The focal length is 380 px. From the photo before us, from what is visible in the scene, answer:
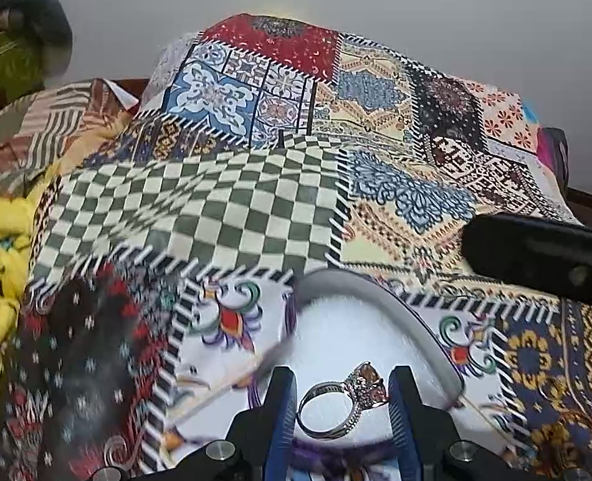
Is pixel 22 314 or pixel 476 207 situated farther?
pixel 476 207

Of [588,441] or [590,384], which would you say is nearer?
[588,441]

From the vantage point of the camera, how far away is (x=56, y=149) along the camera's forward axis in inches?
27.29

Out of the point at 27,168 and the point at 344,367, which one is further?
the point at 27,168

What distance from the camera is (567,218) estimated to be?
50.1 cm

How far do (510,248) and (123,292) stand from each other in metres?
0.200

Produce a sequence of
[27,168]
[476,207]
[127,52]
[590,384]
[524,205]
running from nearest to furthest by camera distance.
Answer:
[590,384] → [476,207] → [524,205] → [27,168] → [127,52]

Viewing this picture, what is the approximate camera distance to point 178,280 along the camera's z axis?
22.5cm

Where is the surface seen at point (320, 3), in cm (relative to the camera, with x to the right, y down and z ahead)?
(6.0, -86.4, 119.9)

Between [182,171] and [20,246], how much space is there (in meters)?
0.197

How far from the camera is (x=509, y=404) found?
19.1 centimetres

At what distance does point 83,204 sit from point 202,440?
0.232m

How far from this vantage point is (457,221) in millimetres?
275

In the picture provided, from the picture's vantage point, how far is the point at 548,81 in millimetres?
1273

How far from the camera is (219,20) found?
1248 mm

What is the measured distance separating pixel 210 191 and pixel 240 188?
0.068 ft

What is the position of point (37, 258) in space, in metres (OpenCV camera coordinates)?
(-0.202, 0.008, 0.248)

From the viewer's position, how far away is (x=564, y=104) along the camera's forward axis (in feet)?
4.343

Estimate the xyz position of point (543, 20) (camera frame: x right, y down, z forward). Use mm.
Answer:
(924, -915, 1099)

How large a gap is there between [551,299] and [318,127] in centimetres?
40.0

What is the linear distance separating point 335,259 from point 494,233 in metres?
0.155

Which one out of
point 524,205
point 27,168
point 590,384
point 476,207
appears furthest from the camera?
point 27,168

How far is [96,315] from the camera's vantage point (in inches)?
7.82
